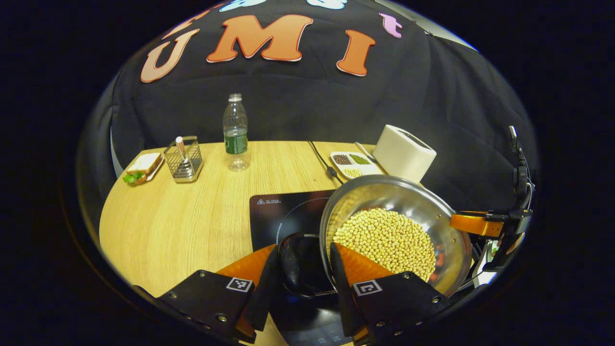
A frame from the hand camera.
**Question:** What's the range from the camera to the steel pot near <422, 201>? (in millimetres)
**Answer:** 224 millimetres

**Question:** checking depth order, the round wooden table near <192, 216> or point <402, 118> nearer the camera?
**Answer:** The round wooden table near <192, 216>

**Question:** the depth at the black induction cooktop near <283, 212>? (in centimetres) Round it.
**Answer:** 25 centimetres

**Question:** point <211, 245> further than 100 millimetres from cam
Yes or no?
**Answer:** Yes

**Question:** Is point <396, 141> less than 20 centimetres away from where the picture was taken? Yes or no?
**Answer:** No

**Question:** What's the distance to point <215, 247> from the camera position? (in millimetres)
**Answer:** 204 millimetres

